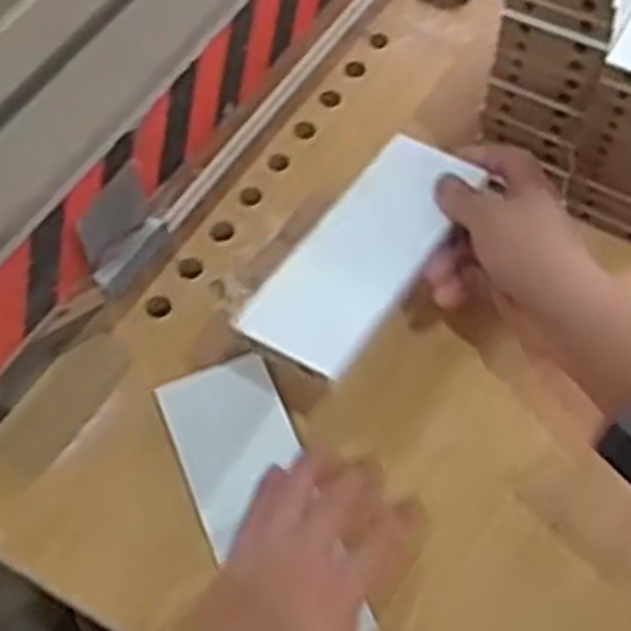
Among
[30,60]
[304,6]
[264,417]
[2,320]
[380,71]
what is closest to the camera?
[30,60]

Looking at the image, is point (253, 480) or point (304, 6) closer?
point (253, 480)

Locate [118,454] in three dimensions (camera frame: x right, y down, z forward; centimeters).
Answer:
(-10.6, 7.5, 57.9)

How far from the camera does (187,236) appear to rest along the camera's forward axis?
2.141 feet

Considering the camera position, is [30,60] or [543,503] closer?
[30,60]

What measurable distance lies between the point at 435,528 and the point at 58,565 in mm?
193

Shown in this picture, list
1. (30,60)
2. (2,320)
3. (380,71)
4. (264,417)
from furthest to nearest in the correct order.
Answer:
(380,71) > (264,417) > (2,320) > (30,60)

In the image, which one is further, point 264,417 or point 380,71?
point 380,71

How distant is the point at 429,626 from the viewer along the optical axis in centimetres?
51.0

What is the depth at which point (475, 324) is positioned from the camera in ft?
1.976

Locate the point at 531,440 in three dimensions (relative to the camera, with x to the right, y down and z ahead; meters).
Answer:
(0.119, 0.069, 0.571)

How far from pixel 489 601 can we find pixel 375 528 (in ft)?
0.223

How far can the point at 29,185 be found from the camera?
1.640 ft

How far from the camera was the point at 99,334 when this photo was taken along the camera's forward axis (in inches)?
24.36

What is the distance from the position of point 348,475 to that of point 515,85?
0.235m

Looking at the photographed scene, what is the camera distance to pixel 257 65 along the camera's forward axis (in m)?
0.619

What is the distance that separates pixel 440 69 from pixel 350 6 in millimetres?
87

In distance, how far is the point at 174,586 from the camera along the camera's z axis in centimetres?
54.0

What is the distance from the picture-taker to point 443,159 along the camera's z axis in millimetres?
595

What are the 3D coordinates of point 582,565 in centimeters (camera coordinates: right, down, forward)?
(13.6, 12.7, 52.6)

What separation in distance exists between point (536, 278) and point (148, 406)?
22.4 cm

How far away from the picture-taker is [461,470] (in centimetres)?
56.3

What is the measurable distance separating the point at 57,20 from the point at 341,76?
288mm
